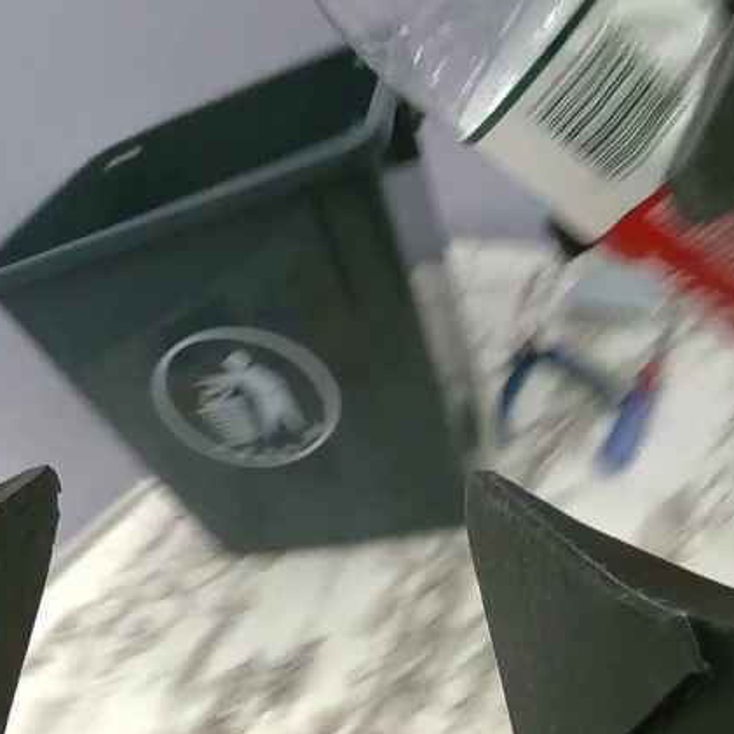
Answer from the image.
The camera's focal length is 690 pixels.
> How big is the sideways gap from the hand to the bin at pixel (218, 281), and which way (cm)?
3.8 cm to the left
> fingertips to the bin at pixel (218, 281), forward component along the tool axis only (cm)?
roughly 24.5 cm
